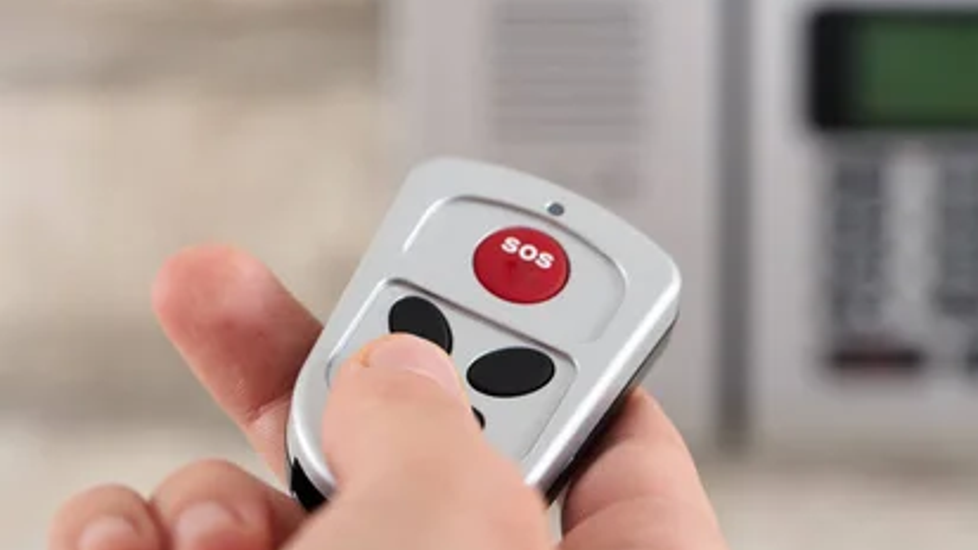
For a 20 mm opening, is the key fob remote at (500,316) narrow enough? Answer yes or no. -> no
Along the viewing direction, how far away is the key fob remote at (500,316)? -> 282 mm
